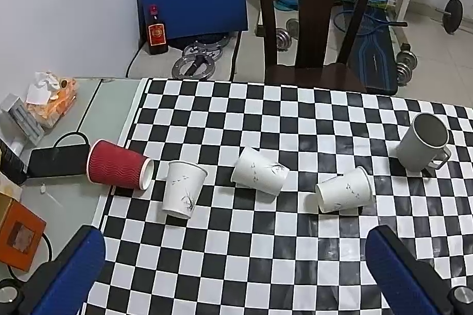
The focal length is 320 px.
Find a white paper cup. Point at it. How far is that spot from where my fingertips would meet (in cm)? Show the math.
Where the fingertips would meet: at (232, 216), depth ≈ 13.1 cm
White paper cup: at (183, 187), depth ≈ 53.3 cm
Forward = object depth - fingertip depth = 53.3 - 13.1 = 40.2 cm
Right of the fingertips ≈ -8.5 cm
Down from the fingertips ≈ 5.6 cm
Total distance = √(forward² + right² + down²) = √(40.2² + (-8.5)² + 5.6²) = 41.5 cm
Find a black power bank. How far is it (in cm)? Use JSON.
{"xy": [58, 160], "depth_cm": 61.7}
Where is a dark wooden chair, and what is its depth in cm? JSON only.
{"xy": [314, 13], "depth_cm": 107.8}
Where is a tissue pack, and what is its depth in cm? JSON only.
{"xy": [50, 100], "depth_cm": 68.1}
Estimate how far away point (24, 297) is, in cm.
6.8
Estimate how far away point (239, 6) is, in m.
1.272
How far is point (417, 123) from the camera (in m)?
0.563
